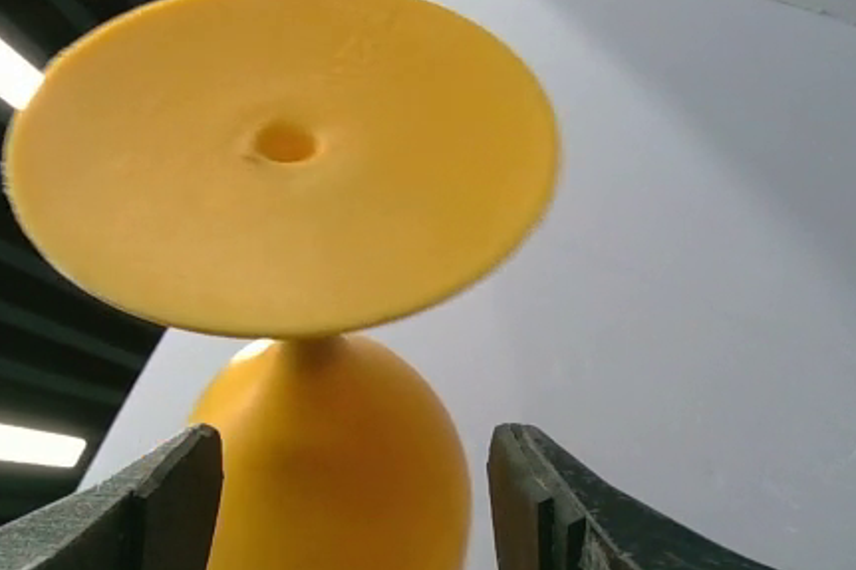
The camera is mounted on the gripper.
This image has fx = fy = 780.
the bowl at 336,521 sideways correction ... left: 0.4 cm
